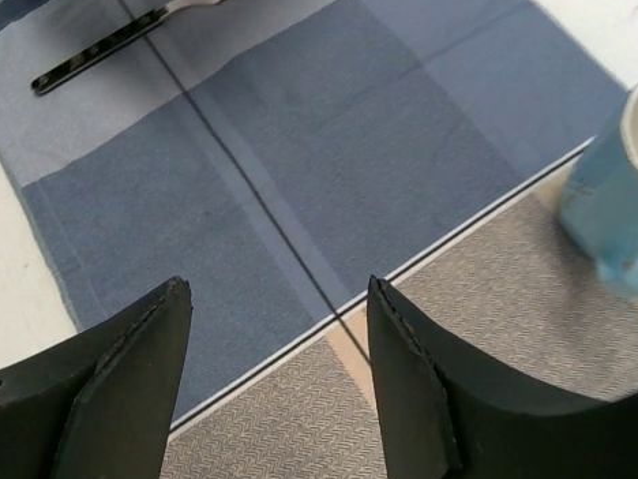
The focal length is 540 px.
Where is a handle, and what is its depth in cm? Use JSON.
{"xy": [128, 33], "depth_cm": 42.8}
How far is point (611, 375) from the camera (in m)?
0.32
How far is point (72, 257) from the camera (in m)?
0.37
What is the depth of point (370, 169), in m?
0.38
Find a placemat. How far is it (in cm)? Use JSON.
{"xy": [383, 83], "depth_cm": 39.9}
